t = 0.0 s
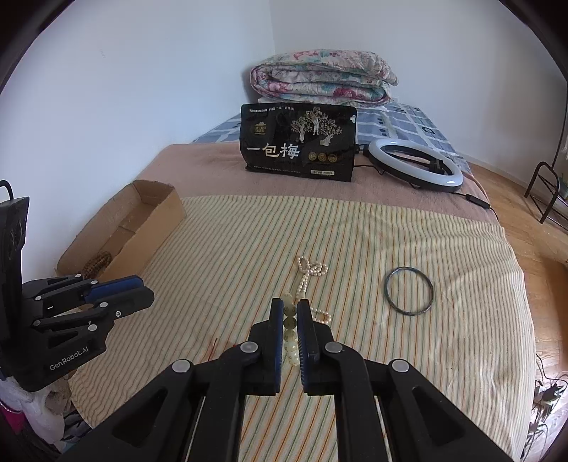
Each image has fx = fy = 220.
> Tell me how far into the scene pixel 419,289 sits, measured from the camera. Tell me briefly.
The z-distance from the camera to pixel 419,289 is 23.8 centimetres.
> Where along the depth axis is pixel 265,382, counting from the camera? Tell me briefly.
In camera coordinates, pixel 265,382 has a depth of 6.1 centimetres.
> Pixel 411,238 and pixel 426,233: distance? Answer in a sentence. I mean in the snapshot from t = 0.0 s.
The real-world distance between pixel 411,238 and pixel 426,233 is approximately 3.6 centimetres.
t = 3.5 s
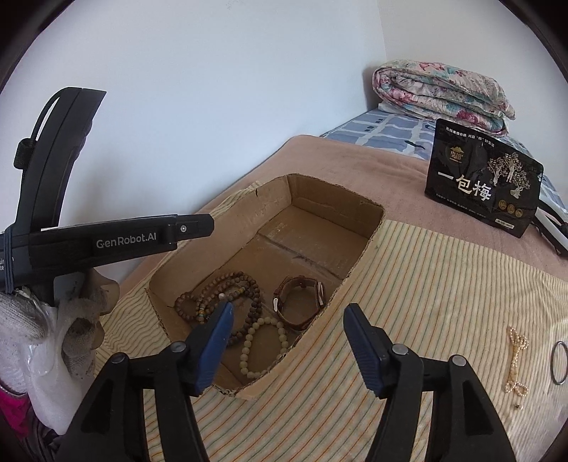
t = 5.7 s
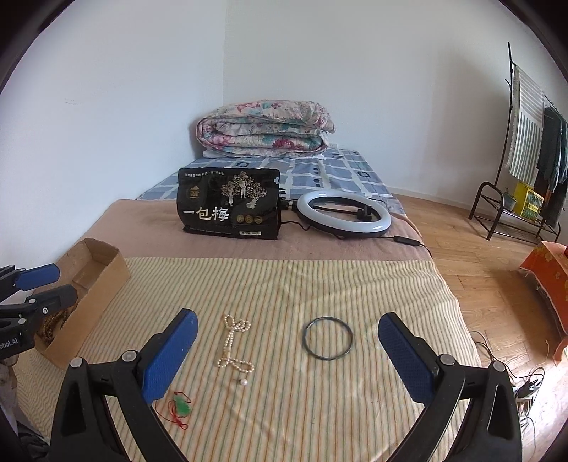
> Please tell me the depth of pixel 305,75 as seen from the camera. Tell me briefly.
The distance between the lens and pixel 305,75 is 118.8 centimetres.
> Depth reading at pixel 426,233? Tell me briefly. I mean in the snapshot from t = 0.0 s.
Along the camera's viewing axis, pixel 426,233 is 29.6 centimetres out.
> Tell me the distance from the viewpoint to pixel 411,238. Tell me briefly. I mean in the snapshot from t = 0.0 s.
The depth of pixel 411,238 is 28.9 centimetres.
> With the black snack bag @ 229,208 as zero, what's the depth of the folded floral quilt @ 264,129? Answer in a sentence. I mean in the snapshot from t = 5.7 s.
The extra depth of the folded floral quilt @ 264,129 over the black snack bag @ 229,208 is 58.7 centimetres.
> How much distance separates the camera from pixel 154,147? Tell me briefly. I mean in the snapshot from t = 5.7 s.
Measured from the camera, pixel 154,147 is 78.0 centimetres away.
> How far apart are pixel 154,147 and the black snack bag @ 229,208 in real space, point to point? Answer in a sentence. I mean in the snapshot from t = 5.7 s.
The actual distance between pixel 154,147 and the black snack bag @ 229,208 is close to 68.0 centimetres.
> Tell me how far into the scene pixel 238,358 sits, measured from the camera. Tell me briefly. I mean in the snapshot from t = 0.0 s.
The depth of pixel 238,358 is 6.8 centimetres.
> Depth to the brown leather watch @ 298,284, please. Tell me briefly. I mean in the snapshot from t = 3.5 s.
The brown leather watch @ 298,284 sits 25.3 centimetres from the camera.
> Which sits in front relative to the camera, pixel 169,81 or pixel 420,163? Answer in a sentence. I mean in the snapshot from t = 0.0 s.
In the comparison between pixel 169,81 and pixel 420,163, the closer to the camera is pixel 420,163.
